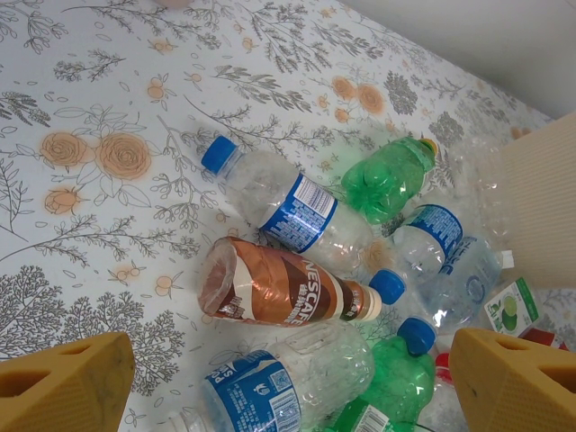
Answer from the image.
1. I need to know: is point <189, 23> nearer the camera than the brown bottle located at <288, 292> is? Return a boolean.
False
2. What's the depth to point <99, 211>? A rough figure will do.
About 260mm
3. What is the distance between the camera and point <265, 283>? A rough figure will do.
About 240mm
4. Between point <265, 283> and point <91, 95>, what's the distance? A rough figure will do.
About 201mm
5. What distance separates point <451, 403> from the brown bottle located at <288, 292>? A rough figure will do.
About 264mm
